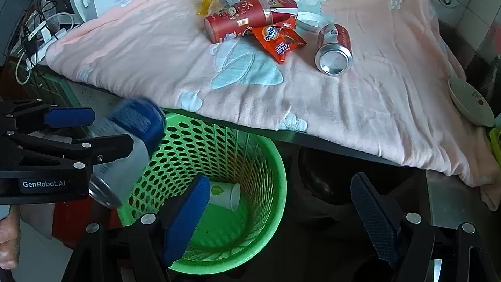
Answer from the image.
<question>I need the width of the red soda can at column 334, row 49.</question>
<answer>Something like 0.060 m.</answer>
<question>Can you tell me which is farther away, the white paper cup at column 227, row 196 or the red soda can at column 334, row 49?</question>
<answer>The white paper cup is the farther one.</answer>
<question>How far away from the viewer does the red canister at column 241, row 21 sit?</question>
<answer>0.360 m from the camera.</answer>
